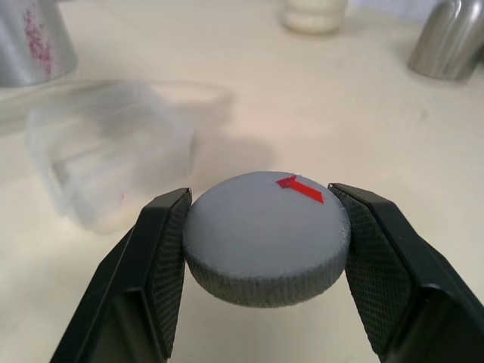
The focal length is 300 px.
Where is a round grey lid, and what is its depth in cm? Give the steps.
Position in the image: (265, 237)
Edge pixels: (183, 239), (349, 239)
Apparent size = 349 − 183 = 166 px
True size ≈ 4.4 cm
Depth = focal length × true size / apparent size = 300 × 4.4 / 166 = 8.0 cm
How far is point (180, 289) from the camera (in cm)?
7.9
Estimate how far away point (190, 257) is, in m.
0.078
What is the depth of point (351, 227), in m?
0.084
